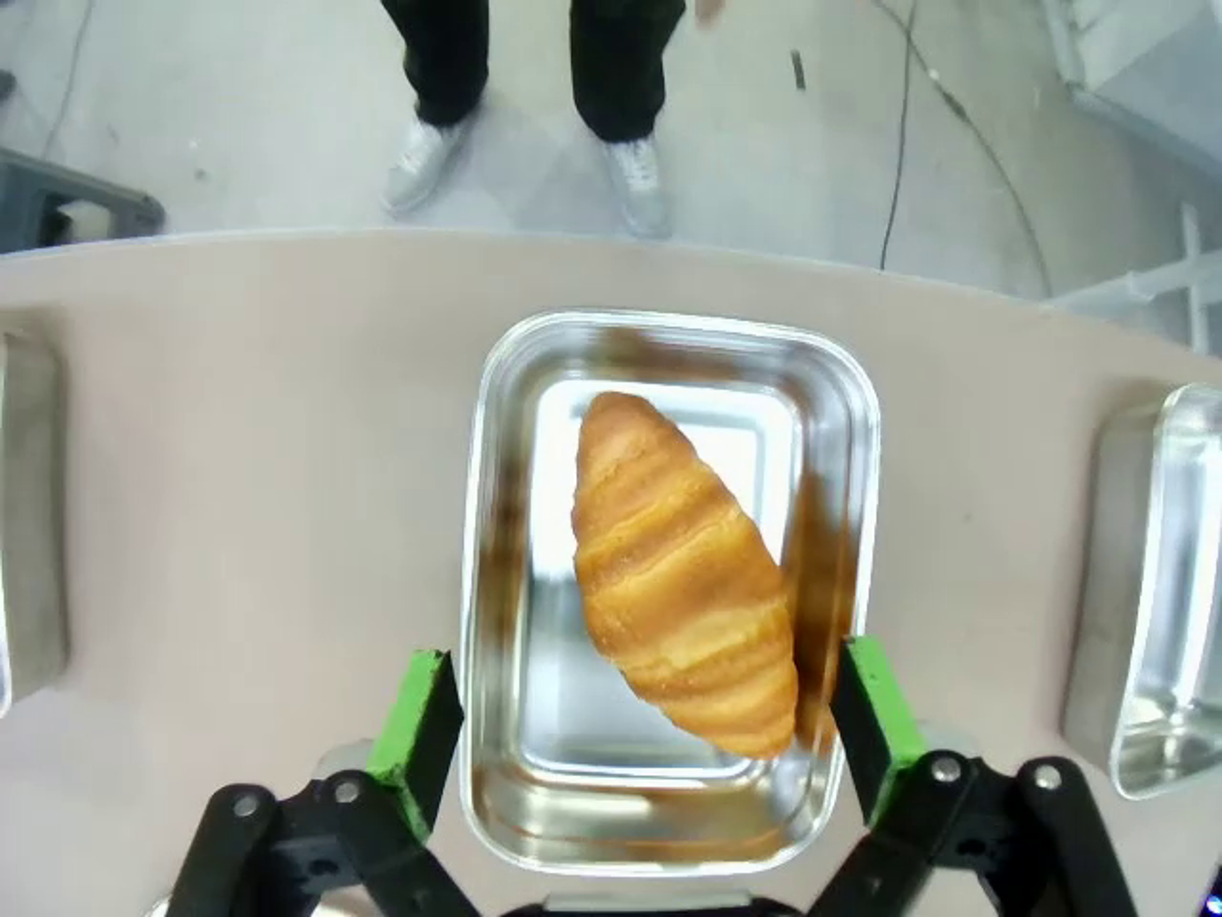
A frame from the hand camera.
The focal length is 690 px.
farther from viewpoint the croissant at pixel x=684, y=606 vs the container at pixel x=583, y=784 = The container.
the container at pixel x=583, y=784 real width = 128 mm.
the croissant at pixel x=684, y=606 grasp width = 64 mm.
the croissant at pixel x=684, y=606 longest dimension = 125 mm.
